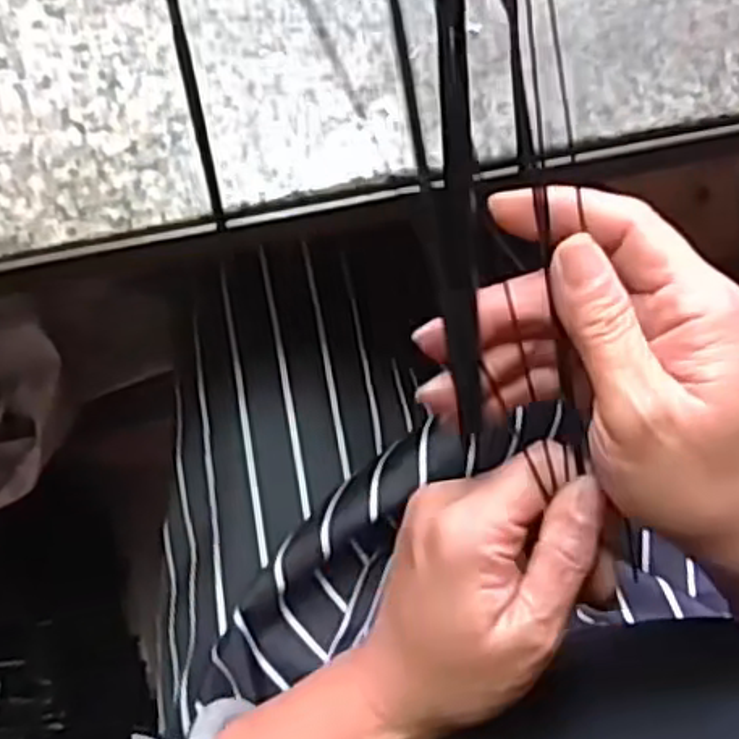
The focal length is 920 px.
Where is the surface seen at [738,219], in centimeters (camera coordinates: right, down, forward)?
(44.9, -18.3, 107.1)

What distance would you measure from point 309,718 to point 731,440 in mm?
174

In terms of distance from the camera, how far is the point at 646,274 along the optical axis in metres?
0.265

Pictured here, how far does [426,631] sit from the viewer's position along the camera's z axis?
29.3cm

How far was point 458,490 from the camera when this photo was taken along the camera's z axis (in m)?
0.310

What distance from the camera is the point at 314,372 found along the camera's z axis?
0.523 m

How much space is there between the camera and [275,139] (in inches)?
14.80

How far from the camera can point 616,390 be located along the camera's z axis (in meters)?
0.257

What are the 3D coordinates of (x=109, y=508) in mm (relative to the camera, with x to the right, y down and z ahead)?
(-240, 136, 931)

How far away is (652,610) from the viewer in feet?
1.502

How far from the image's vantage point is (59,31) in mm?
386

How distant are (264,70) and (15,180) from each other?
0.102m

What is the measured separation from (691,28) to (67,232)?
0.259 metres

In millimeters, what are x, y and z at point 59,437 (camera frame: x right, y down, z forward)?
(-266, 63, 876)

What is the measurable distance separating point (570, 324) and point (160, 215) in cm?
17.9

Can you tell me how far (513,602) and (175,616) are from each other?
0.887 ft

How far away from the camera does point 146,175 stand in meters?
0.378

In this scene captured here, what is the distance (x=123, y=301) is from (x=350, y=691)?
660 mm
